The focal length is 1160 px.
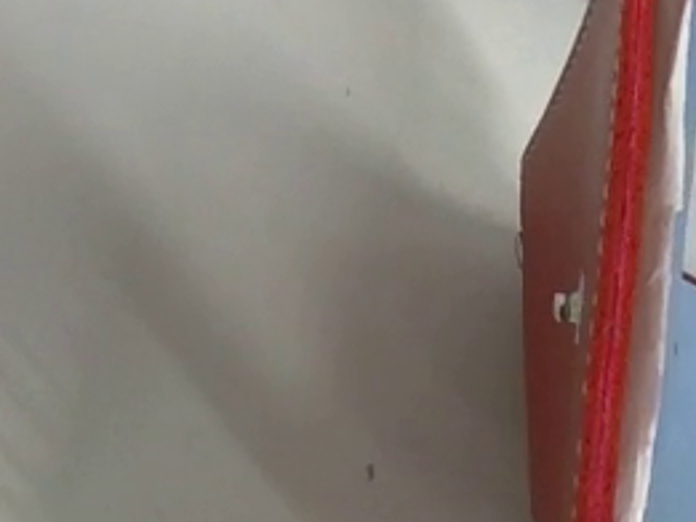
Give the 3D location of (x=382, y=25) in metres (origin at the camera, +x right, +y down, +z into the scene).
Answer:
(0.008, -0.043, 0.223)

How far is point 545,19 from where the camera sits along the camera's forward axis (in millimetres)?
241

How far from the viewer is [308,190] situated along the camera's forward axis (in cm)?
20.8

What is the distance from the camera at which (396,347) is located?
208 mm

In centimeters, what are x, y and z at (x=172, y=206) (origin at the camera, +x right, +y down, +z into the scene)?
(-2.7, -0.8, 19.7)

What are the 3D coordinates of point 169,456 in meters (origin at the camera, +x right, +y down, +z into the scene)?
(-0.027, 0.031, 0.186)

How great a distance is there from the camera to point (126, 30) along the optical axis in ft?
0.657

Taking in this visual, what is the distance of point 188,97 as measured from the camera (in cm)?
20.3

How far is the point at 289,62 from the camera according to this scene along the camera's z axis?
21.2 cm

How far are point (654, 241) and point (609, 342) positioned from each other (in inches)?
0.50

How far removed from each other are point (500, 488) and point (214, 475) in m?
0.053

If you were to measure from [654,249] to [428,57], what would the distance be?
0.122 m

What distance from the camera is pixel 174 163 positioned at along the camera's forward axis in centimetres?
19.8

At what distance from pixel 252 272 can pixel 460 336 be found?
4.0cm

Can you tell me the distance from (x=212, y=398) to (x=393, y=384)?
33 millimetres

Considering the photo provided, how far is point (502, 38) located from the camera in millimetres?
235

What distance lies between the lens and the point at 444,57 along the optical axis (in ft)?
0.746

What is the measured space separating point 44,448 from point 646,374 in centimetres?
10.3
